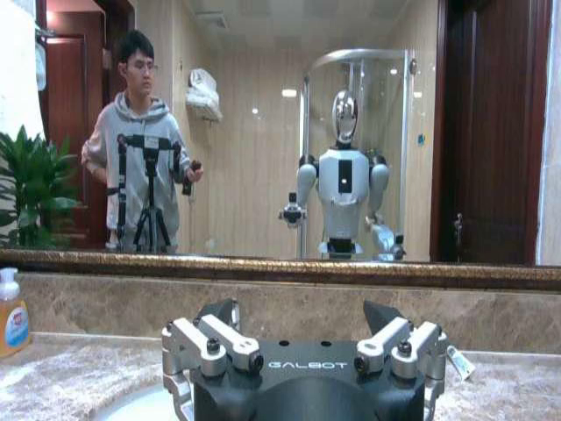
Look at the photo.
How far is point (142,392) from me, looking through this camera in feet? Tell me briefly. -> About 1.9 ft from the camera.
Depth-wise, which is further back, point (395,24) or point (173,217)? Tell me briefly. -> The more distant is point (395,24).
Compute the depth of point (515,201) in camera coordinates. In feet, please. Tell me briefly. -> 3.9 ft from the camera.
the camera and point (523,184) less than 2 ft apart? -> No.
